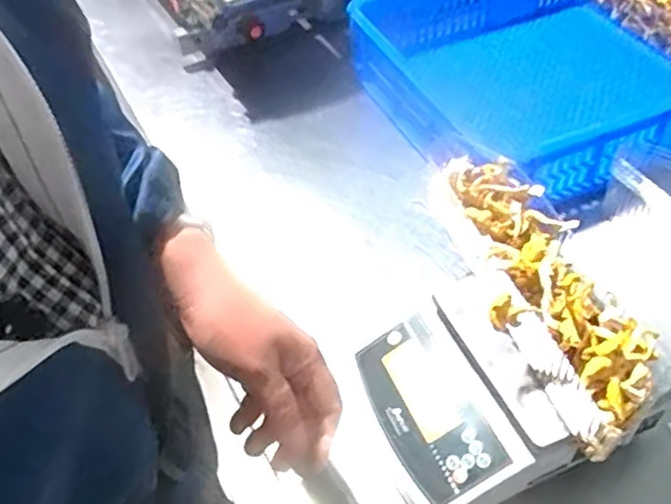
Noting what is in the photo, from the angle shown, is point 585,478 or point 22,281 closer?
point 22,281

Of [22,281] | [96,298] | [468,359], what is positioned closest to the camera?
[22,281]

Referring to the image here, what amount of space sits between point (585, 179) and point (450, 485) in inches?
18.38

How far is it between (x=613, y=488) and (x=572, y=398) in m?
0.152

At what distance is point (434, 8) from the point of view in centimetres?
111.4

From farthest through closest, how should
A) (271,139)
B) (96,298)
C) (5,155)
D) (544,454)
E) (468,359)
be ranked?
(271,139) → (468,359) → (544,454) → (96,298) → (5,155)

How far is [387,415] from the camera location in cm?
60.1

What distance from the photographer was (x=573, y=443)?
51.8 centimetres

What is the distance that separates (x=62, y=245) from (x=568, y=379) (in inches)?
17.49

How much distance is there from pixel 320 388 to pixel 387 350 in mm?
211

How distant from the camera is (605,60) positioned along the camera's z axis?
1051mm

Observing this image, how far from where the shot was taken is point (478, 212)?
1.977ft

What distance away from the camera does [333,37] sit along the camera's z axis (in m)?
1.103

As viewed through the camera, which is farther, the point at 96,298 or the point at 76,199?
the point at 96,298

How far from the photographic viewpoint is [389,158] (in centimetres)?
93.5

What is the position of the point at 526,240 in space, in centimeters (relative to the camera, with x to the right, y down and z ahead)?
(16.8, -0.8, 59.4)

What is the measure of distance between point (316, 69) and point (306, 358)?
84.6cm

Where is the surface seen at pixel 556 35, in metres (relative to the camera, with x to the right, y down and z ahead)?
(0.360, -0.347, 1.127)

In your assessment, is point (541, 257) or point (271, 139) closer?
point (541, 257)

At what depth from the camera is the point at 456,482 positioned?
0.545m

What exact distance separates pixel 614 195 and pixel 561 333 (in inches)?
16.35

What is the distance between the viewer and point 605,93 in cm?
100.5

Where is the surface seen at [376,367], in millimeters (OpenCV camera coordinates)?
(40, 109, 632)
